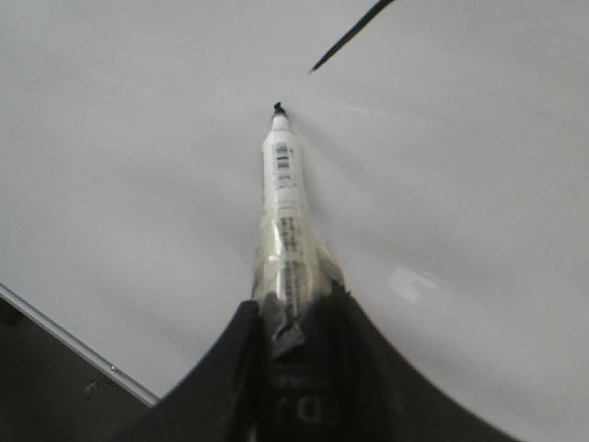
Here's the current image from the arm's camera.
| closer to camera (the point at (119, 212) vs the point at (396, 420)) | the point at (396, 420) |
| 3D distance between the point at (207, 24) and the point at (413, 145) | 13.2 cm |
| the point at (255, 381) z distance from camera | 7.7 cm |
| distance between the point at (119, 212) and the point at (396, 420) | 26.2 cm |
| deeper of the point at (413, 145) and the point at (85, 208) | the point at (85, 208) |
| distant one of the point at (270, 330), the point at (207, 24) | the point at (207, 24) |
